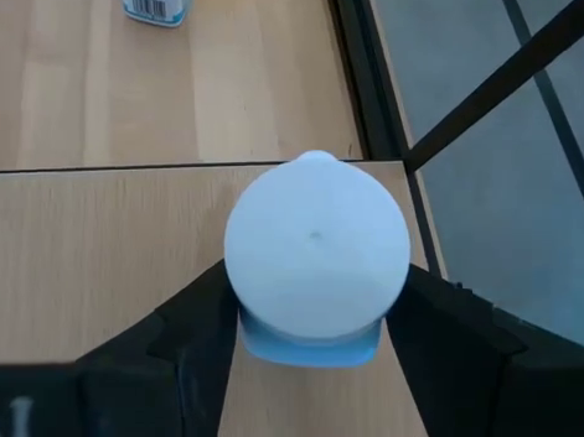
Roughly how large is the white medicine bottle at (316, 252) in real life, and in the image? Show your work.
Physical size ≈ 5.1 cm
Edges: (316, 150), (316, 367)
Size in pixels = 367 − 150 = 217 px
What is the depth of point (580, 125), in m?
1.422
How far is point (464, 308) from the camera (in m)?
0.075
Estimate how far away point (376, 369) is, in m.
0.160
